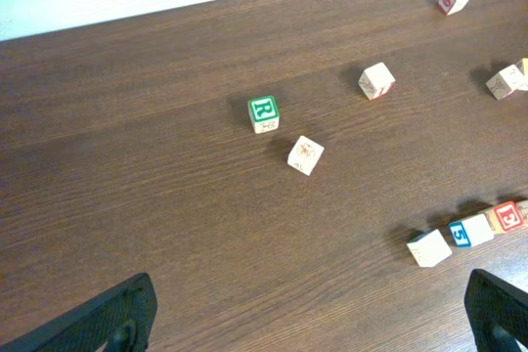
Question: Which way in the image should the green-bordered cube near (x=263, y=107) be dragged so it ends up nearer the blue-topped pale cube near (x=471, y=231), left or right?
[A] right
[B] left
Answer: A

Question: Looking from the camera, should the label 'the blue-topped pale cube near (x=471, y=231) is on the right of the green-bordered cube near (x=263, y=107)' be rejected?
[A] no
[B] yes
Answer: A

